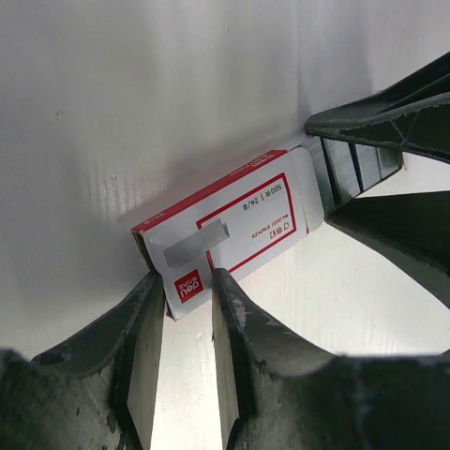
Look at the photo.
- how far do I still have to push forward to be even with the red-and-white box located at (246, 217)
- About 1.7 centimetres
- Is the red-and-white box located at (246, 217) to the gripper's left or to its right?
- Right
